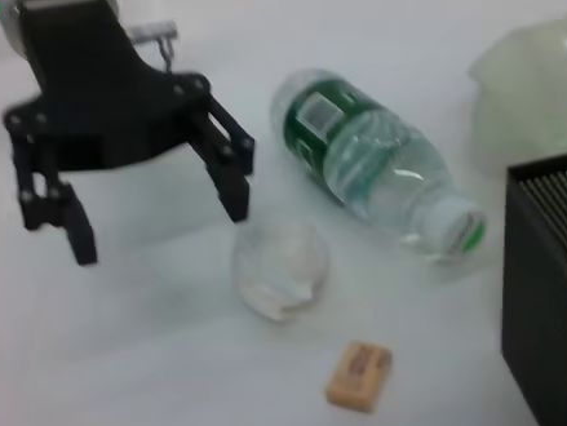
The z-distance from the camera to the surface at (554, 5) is 0.66 m.
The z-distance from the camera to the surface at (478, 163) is 0.50 m.
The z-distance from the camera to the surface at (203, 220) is 0.50 m.
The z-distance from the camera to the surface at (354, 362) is 0.37 m.
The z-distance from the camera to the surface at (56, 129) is 0.33 m.
